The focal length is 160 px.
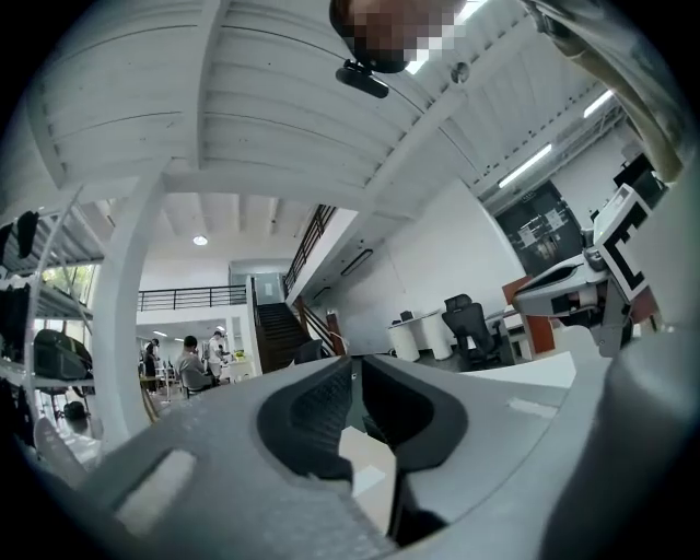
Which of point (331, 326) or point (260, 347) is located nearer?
point (260, 347)

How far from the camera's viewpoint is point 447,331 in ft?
7.610

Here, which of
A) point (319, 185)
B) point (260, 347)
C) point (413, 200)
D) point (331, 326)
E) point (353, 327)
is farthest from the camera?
point (353, 327)

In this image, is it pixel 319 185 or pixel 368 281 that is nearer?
pixel 319 185

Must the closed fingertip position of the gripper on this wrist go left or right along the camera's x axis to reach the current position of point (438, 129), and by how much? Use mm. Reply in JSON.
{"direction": "right", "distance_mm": 979}

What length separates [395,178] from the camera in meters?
2.101

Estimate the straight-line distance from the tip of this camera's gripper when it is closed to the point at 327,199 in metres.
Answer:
1.997

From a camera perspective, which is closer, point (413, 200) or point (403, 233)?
point (413, 200)

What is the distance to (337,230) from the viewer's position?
271.3 centimetres

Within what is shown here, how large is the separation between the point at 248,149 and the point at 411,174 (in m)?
2.049

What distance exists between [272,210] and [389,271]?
16.499 feet

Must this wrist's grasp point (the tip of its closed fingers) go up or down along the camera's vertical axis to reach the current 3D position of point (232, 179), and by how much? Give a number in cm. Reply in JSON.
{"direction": "up", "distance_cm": 93.1}

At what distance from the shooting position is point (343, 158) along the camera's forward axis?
64.15 inches

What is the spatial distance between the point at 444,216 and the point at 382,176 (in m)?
1.318

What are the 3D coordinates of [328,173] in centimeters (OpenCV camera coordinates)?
(-29.3, -120.1, 176.9)

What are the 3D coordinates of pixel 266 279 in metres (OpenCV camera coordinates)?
(-4.051, 0.239, 7.157)

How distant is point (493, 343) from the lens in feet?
4.741

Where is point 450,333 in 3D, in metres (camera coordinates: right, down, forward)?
(1.526, 0.929, 2.306)

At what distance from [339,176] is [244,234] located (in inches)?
261.75

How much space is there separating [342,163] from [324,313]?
4913mm

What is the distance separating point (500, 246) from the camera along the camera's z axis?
1793 millimetres

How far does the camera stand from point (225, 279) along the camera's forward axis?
18.555ft

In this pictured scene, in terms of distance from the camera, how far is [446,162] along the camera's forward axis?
1932 millimetres

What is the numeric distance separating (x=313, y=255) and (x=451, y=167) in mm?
3108

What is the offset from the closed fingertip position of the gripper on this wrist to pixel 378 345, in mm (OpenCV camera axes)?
(629, 1707, 3768)

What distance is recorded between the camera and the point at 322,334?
12.581 ft

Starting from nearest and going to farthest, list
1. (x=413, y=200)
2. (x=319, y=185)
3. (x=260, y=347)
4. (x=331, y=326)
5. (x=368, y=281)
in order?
1. (x=319, y=185)
2. (x=260, y=347)
3. (x=413, y=200)
4. (x=331, y=326)
5. (x=368, y=281)
